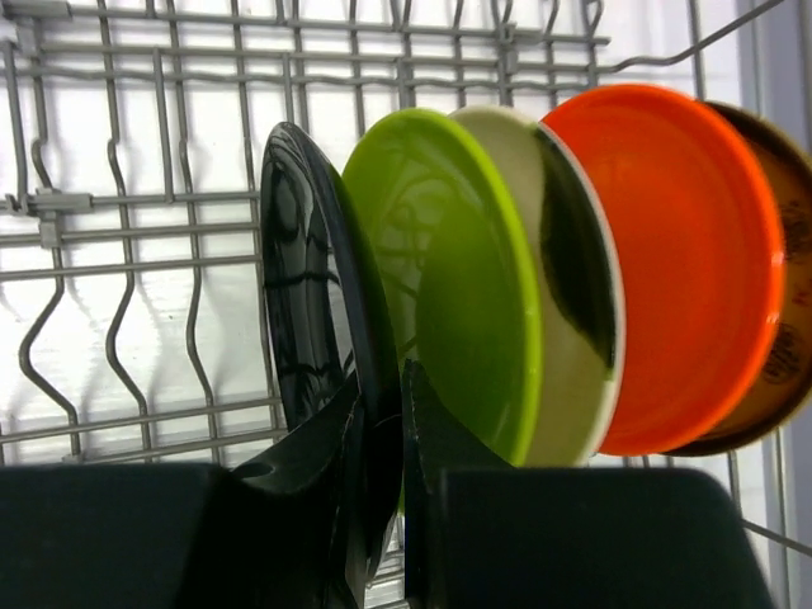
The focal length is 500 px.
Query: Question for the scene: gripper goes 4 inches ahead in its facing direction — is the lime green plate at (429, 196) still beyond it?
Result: no
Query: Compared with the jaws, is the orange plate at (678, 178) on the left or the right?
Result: right
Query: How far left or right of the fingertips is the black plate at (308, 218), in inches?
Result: left: 1.2 inches
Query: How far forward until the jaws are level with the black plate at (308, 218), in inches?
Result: around 2.3 inches
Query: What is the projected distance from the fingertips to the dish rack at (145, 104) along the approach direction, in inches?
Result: around 5.5 inches
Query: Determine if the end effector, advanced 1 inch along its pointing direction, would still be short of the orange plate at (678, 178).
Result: yes
